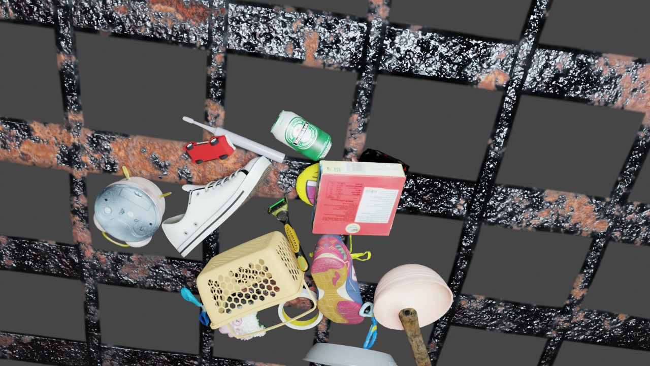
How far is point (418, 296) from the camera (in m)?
0.864
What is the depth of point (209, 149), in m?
0.806
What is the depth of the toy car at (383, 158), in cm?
82.4
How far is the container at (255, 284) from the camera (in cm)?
88.5
